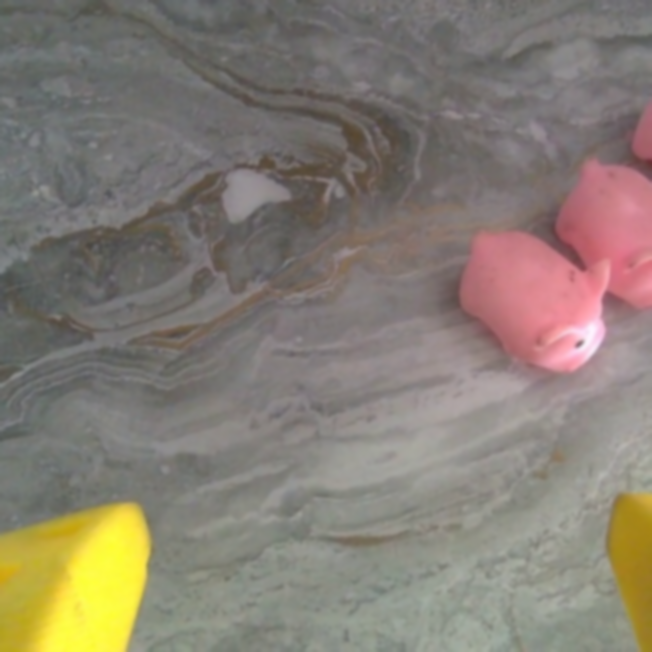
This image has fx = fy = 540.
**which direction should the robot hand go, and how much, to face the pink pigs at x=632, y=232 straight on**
The planar move that aligns the end effector with the pink pigs at x=632, y=232 is 7.6 cm to the right and 2.9 cm up.

